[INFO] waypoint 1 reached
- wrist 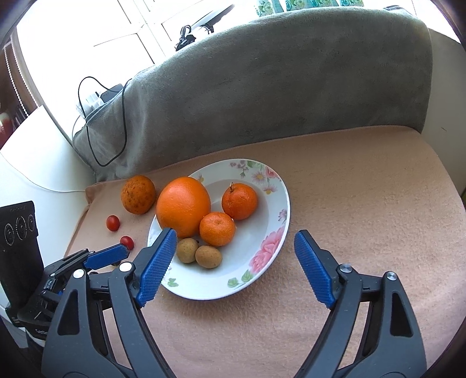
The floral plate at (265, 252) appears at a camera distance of 14.3 cm.
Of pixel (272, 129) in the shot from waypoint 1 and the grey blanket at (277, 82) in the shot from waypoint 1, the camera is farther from pixel (272, 129) in the shot from waypoint 1.
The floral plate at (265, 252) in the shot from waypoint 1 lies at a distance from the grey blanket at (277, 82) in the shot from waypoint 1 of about 19.1 cm.
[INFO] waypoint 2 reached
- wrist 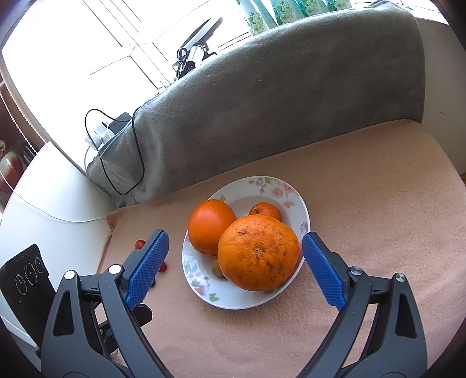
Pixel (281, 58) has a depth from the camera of 16.5 cm.
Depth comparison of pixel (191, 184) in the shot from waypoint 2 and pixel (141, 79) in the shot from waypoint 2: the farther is pixel (141, 79) in the shot from waypoint 2.
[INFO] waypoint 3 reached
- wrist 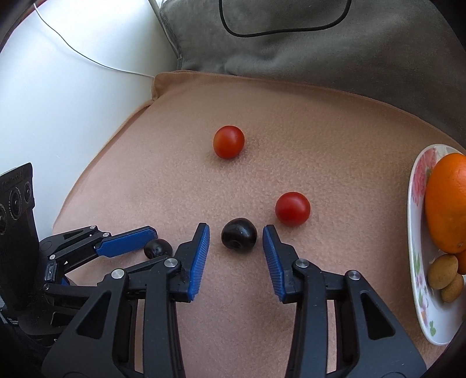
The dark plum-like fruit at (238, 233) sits 11.5 cm from the camera.
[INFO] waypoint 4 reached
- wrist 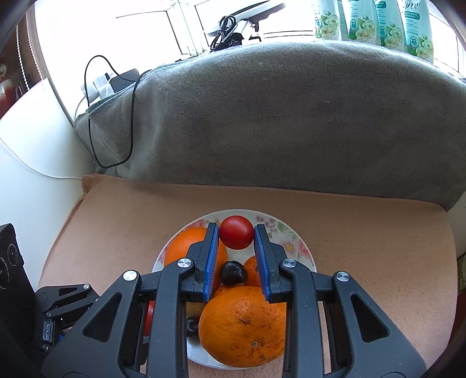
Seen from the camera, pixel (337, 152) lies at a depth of 15.8 cm.
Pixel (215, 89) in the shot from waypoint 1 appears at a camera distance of 20.9 cm.
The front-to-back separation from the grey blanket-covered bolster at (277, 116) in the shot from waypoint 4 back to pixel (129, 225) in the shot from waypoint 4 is 12.8 cm.
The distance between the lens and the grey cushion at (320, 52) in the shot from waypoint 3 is 14.0 cm.
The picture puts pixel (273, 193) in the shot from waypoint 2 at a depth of 23.1 cm.
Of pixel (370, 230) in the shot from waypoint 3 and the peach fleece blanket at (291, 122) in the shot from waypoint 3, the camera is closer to pixel (370, 230) in the shot from waypoint 3.
